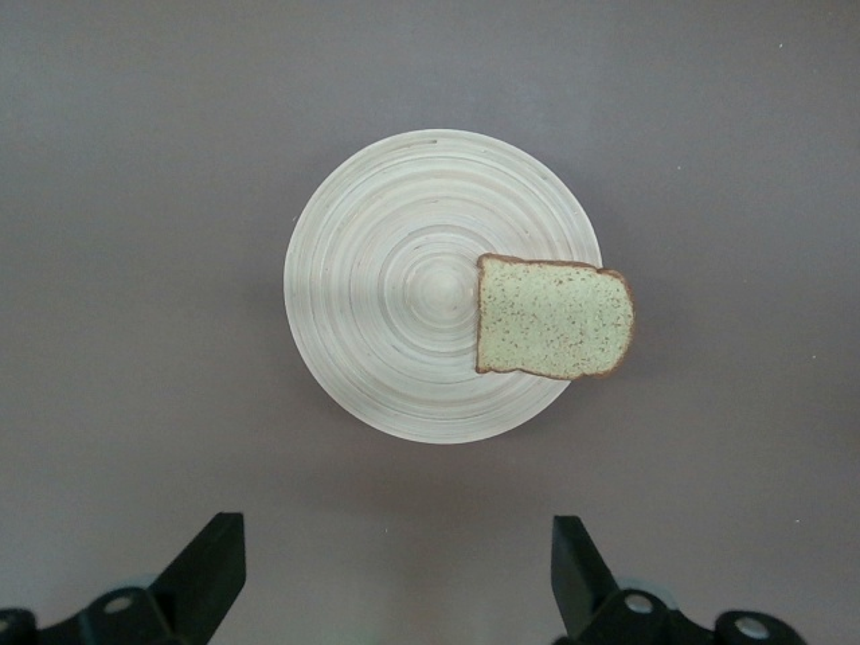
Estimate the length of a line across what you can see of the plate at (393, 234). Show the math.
Real size ≈ 29.6 cm
Opposite edges: (394, 434), (478, 135)
Size in the image = √((478 − 394)² + (434 − 135)²) = 311 px
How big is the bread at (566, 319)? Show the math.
Real size ≈ 14.0 cm
Opposite edges: (478, 312), (633, 326)
Size in the image = √((633 − 478)² + (326 − 312)²) = 156 px
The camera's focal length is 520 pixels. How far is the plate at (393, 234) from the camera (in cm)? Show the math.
Distance = focal length × real size / size in the image = 520 × 29.6 / 311 = 49.5 cm
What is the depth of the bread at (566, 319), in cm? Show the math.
Distance = focal length × real size / size in the image = 520 × 14.0 / 156 = 46.7 cm
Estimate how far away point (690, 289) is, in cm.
51.4
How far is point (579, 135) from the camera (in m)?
0.48
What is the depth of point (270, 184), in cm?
50.4
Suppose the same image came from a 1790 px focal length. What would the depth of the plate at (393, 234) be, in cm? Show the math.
Distance = focal length × real size / size in the image = 1790 × 29.6 / 311 = 170.4 cm
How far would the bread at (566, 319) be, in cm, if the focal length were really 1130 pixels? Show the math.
Distance = focal length × real size / size in the image = 1130 × 14.0 / 156 = 101.4 cm
